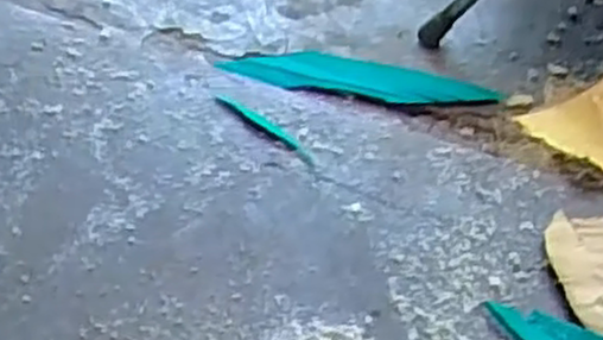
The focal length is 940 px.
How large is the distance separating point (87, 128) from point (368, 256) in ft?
0.983

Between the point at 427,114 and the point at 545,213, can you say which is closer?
the point at 545,213

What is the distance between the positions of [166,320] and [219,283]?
2.17 inches

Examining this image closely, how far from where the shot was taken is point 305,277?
796 mm

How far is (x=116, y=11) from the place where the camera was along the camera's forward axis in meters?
1.249

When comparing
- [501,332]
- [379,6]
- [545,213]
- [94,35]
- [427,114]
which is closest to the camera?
[501,332]

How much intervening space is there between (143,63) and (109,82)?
4.7 centimetres

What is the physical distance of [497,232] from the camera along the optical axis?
832mm

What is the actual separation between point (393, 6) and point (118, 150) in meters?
0.520

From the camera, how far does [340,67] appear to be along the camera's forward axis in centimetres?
119.9

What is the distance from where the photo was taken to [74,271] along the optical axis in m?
0.791

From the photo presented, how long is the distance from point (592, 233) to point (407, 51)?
45.3 centimetres

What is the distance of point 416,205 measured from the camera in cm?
85.3

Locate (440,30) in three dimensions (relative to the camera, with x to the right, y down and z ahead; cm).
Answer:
(17.6, -17.6, 118.6)

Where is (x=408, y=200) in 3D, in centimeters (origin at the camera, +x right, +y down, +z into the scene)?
(9.8, 2.8, 85.5)

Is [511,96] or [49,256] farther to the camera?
[511,96]

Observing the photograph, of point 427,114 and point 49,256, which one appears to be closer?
point 49,256

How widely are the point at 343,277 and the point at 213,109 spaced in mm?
233

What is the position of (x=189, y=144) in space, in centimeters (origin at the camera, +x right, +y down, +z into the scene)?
(-10.7, -2.4, 89.2)

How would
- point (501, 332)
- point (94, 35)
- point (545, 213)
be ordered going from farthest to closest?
point (94, 35), point (545, 213), point (501, 332)

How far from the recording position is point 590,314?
30.03 inches

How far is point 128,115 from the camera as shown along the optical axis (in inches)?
35.89

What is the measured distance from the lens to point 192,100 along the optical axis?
3.066 ft
